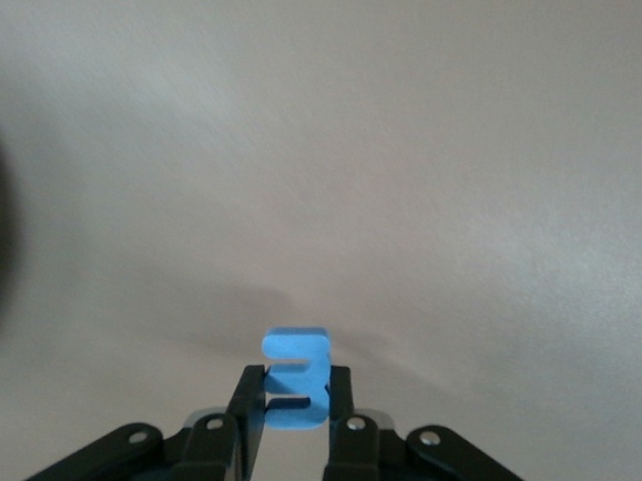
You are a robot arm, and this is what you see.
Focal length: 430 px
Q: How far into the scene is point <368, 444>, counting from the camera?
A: 108 millimetres
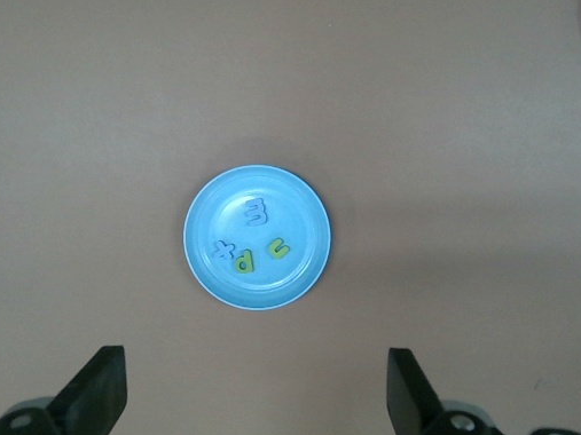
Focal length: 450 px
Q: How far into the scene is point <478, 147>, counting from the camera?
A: 624 millimetres
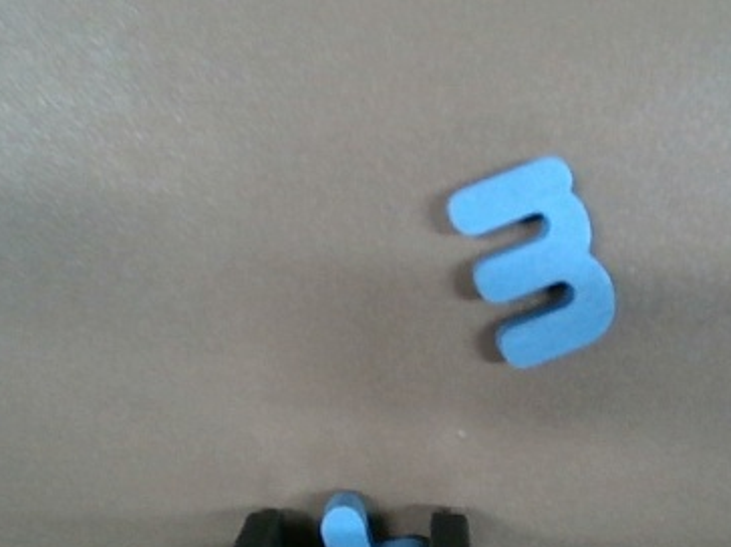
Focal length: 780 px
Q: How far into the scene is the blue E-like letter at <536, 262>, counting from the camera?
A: 145 millimetres
